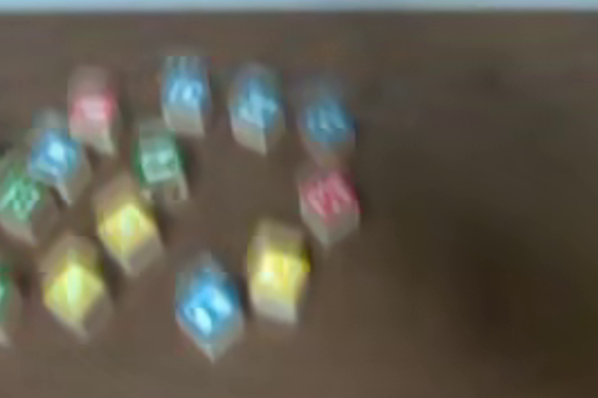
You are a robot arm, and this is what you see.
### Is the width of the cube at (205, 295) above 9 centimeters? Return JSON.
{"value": false}

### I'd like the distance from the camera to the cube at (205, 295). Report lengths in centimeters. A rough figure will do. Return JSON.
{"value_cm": 44}

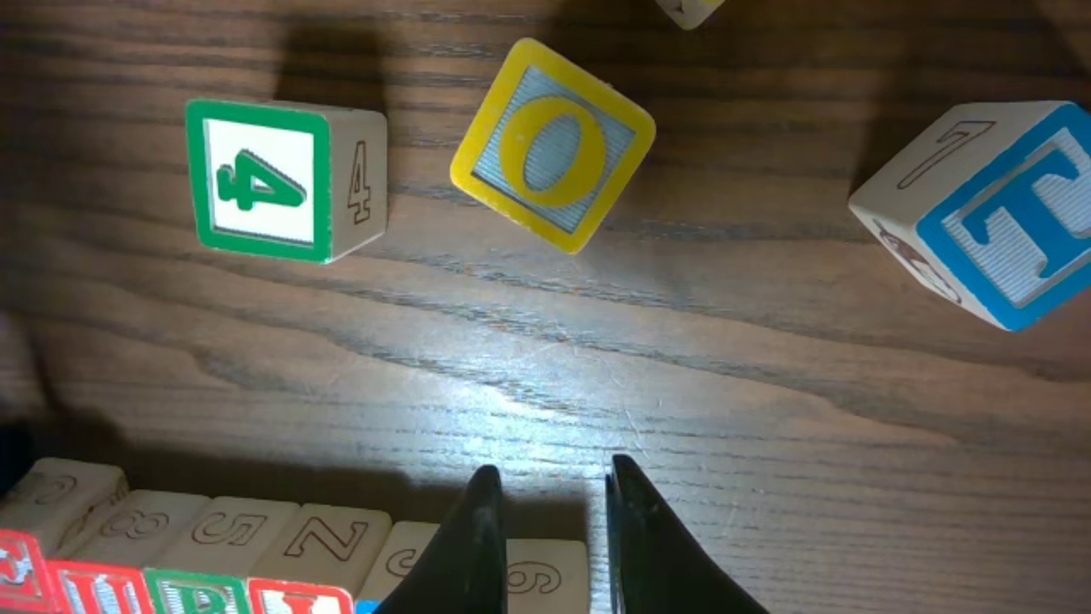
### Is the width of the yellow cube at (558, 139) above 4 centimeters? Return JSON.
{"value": false}

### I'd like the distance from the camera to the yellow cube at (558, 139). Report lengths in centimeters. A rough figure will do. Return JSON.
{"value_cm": 10}

